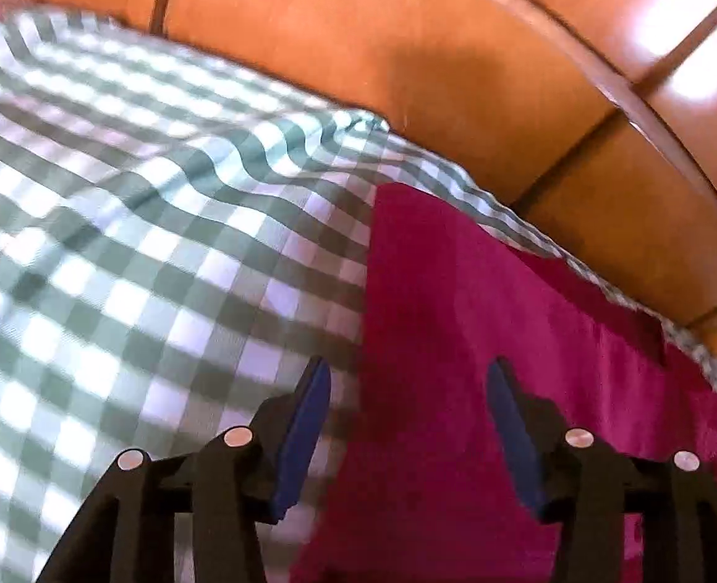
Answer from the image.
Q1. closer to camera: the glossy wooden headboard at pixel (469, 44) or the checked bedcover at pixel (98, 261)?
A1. The checked bedcover

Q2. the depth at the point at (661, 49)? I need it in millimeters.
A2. 179 mm

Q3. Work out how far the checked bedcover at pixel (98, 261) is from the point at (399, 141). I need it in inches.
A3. 8.5 in

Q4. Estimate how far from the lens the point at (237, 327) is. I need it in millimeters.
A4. 141 mm

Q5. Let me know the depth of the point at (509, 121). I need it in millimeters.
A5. 281 mm

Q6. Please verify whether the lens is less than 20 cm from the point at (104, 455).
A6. Yep

